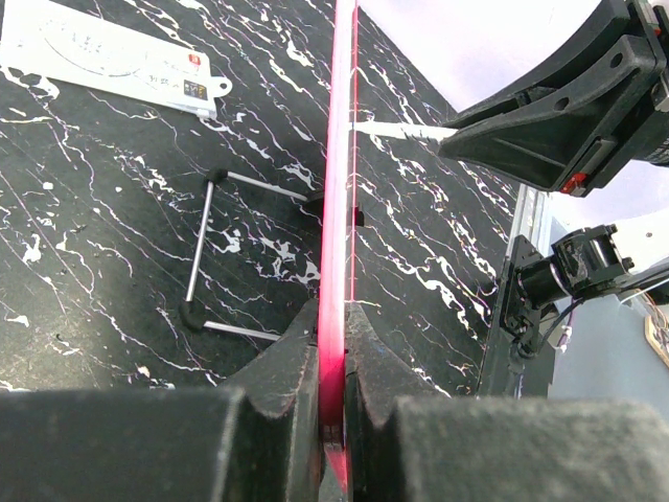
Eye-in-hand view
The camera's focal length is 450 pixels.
(1) How much distance separates the camera from the surface at (185, 215), in inches? Leave out the unit.
Solution: 15.3
(2) The surface at (333, 384) or the surface at (624, 30): which one is nearer the camera?
Solution: surface at (333, 384)
(3) How far does the surface at (175, 463) lie from the point of view of this shot, in inches? Leave out the unit.
Solution: 1.2
(4) Please tell me the depth of the surface at (189, 419) as seen from the camera. (Unit: inches) Leave out the unit.
Solution: 1.3
(5) how far away is the surface at (554, 319) from the camera in this shot
(Unit: inches) Leave out the unit.
Solution: 26.6
(6) What distance separates the surface at (101, 241) from the camera, in inches? Leave out the unit.
Solution: 13.3
(7) Find the real distance, not the image one, between the surface at (333, 384) and the surface at (185, 215). (Unit: inches) Leave out the unit.
Solution: 12.7
